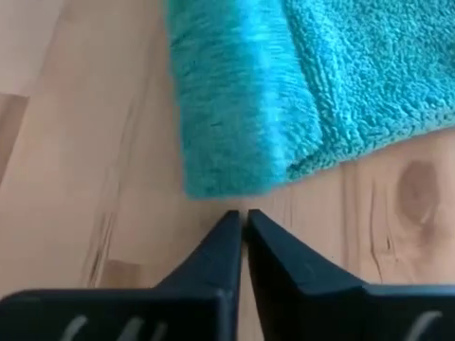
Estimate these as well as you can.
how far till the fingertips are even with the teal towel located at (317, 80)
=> around 0.021 m
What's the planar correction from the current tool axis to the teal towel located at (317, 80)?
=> right by 0.028 m, up by 0.048 m
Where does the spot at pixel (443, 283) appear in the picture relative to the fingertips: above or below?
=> below
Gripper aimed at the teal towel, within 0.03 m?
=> no
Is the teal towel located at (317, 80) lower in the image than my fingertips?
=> no
